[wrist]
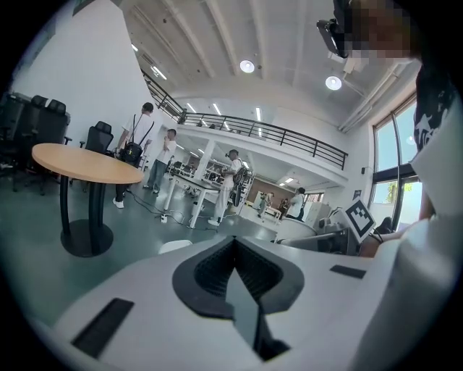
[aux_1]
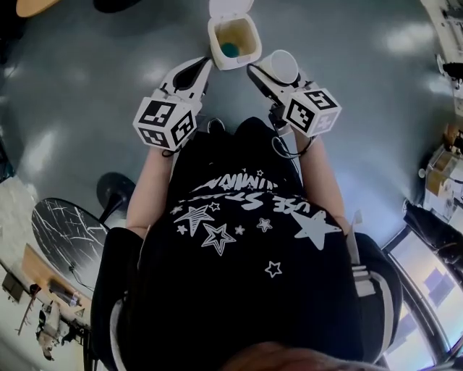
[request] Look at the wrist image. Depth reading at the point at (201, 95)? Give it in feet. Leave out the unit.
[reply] 15.7
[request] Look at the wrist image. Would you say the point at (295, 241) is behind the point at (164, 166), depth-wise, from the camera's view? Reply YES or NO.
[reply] NO
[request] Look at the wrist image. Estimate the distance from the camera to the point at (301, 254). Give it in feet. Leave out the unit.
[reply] 0.2
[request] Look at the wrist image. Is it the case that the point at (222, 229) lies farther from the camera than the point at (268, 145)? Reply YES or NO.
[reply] NO
